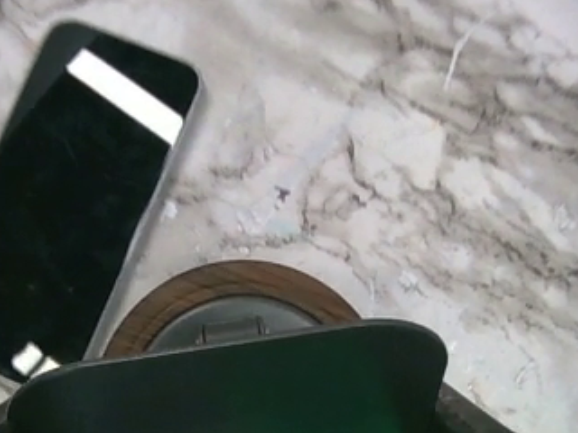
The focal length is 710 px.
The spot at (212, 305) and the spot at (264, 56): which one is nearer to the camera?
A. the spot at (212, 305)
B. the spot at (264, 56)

A

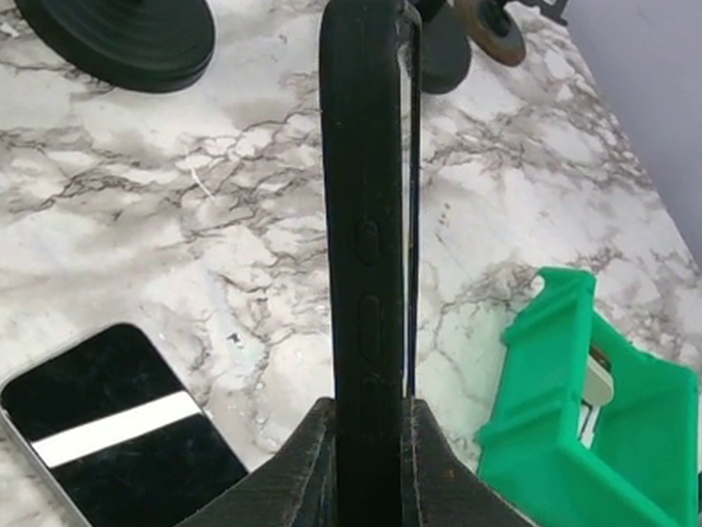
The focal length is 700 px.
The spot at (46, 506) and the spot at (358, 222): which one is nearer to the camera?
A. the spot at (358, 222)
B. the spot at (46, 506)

A

